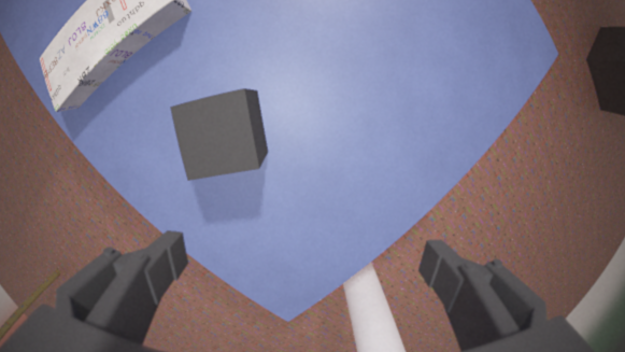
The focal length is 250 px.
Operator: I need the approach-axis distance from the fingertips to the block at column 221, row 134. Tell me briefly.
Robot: Roughly 7.9 cm ahead of the tips.
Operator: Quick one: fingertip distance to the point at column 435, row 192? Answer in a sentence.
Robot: The fingertips are 20.0 cm from the point at column 435, row 192.
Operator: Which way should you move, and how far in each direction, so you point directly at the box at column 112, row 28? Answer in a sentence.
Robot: Jog 16.8 cm to the left and 14.7 cm up.
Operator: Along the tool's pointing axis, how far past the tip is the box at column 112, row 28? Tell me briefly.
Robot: Approximately 9.1 cm.
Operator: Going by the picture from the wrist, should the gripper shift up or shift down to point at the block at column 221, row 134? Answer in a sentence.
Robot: That's a move up.
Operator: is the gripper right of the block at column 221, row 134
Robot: yes
